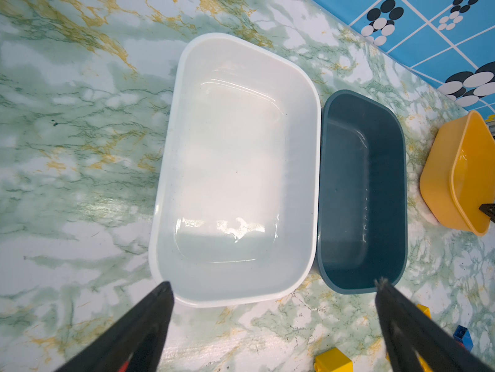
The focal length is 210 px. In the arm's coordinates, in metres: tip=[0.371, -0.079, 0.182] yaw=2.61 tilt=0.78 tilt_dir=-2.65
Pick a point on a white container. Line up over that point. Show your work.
White container: at (232, 244)
Where the gripper would land: (205, 244)
Gap right in the picture: about 0.033 m
Gap up in the picture: about -0.003 m
Picture right, in the arm's axes = (cos(yaw), sin(yaw)) = (cos(2.61), sin(2.61)) = (-0.862, 0.507)
Picture up, in the arm's axes = (-sin(yaw), cos(yaw)) = (-0.507, -0.862)
Move = gap right * picture right + gap up * picture up = 0.033 * (-0.862, 0.507) + (-0.003) * (-0.507, -0.862) = (-0.027, 0.019) m
Target = tip + move = (0.371, -0.079) + (-0.027, 0.019) = (0.344, -0.060) m
Length of the move = sqrt((-0.027)^2 + 0.019^2) = 0.033 m
Already lined up (within 0.02 m)? 0.033 >= 0.02, so no
